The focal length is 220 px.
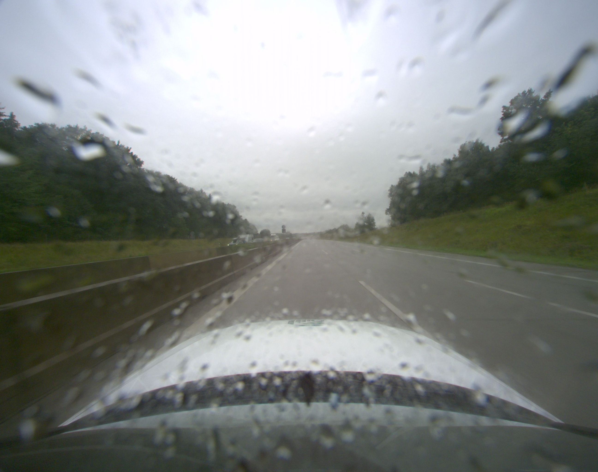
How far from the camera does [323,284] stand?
7.10 meters

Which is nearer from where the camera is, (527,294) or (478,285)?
(527,294)

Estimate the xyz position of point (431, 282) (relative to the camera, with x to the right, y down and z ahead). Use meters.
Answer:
(4.04, 1.50, 7.06)

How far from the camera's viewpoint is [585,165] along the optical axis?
26645 millimetres

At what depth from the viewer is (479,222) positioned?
26873 mm

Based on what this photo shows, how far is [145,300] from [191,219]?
82.1 metres

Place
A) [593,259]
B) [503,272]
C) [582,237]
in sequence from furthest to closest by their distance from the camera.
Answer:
[582,237], [593,259], [503,272]

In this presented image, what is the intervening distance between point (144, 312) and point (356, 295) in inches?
176

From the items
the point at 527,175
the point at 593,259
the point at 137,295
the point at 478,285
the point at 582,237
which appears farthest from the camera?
the point at 527,175

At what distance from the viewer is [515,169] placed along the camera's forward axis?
33.2 metres

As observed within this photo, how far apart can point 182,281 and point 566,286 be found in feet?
33.4

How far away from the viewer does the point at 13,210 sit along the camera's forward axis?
29.7 meters

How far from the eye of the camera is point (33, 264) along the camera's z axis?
2036cm

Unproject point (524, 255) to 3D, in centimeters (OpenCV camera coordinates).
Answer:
(1293, 121, 1310)

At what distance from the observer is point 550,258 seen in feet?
39.3

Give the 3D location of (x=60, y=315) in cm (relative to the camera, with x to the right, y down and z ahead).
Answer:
(-259, 85, 238)

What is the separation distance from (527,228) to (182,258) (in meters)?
25.5

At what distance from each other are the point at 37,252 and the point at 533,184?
60343 mm

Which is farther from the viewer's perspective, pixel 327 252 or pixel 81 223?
pixel 81 223

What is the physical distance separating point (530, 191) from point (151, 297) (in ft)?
145

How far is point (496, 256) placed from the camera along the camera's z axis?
14.2m

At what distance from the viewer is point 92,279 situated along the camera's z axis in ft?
19.2

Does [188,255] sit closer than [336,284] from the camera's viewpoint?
No
